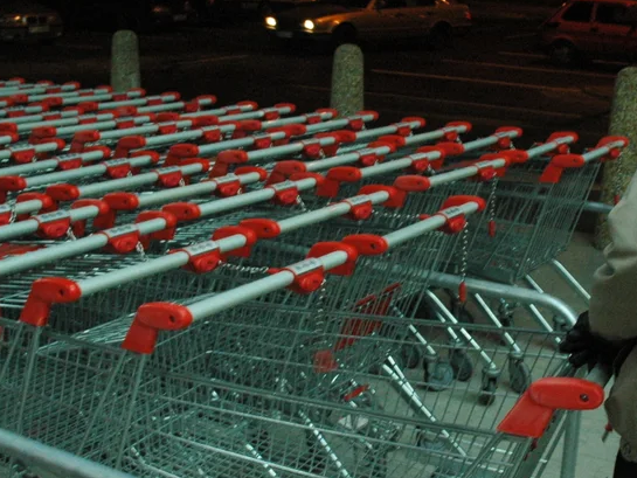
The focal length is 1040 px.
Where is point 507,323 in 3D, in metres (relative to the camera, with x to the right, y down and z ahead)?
(0.98, 0.44, 5.30)

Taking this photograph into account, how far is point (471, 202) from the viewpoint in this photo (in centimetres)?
344

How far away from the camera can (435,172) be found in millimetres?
4753

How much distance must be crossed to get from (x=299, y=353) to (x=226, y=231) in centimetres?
42

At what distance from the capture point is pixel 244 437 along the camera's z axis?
8.79 ft

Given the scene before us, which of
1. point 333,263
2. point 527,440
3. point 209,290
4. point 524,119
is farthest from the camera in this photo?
point 524,119

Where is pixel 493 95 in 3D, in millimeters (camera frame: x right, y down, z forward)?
(2661, -2182, 15631)

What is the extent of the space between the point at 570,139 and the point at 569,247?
2454mm

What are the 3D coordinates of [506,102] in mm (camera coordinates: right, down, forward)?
(2742, -1993, 14994)

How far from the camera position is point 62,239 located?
361cm

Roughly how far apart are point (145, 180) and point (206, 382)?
5.95ft

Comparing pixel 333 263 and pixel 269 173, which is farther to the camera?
pixel 269 173

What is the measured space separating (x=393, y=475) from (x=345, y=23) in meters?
18.1

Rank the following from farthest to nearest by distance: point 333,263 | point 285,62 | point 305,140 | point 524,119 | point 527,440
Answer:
point 285,62 > point 524,119 > point 305,140 > point 333,263 > point 527,440

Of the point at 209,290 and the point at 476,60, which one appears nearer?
the point at 209,290

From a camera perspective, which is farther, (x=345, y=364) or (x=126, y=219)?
(x=126, y=219)

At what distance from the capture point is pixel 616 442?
168 inches

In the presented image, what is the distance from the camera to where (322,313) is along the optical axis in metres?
2.90

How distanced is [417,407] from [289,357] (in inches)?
16.9

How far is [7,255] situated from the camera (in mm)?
3303

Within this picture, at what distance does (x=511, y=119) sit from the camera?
13.4 metres

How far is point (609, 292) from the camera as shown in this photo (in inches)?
65.5

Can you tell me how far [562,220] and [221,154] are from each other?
1637mm
